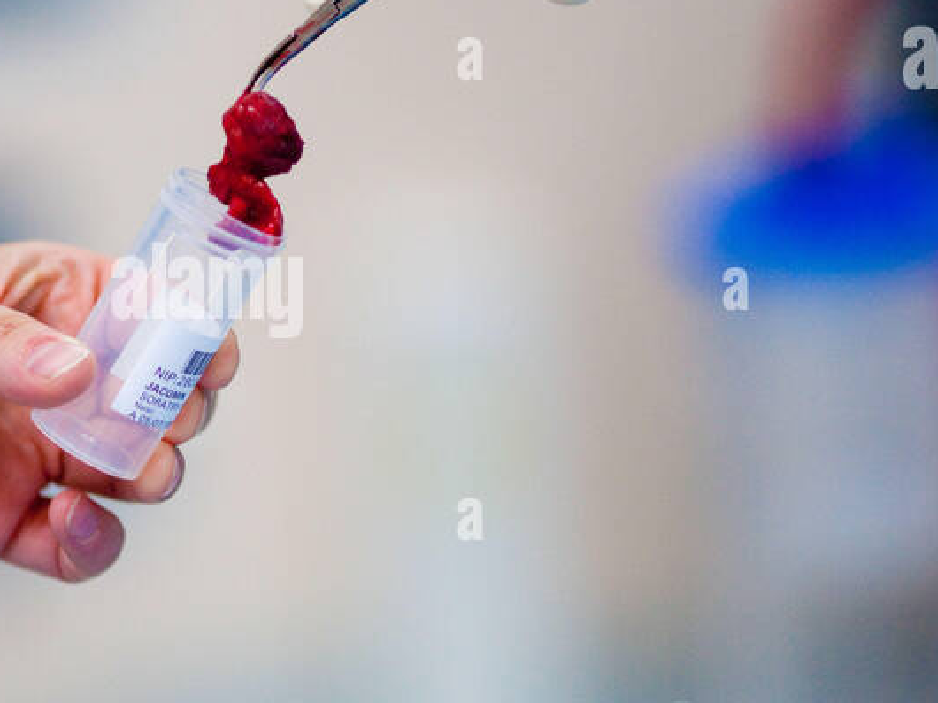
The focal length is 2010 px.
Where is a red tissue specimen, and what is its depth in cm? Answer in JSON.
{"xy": [255, 160], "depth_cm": 58.1}
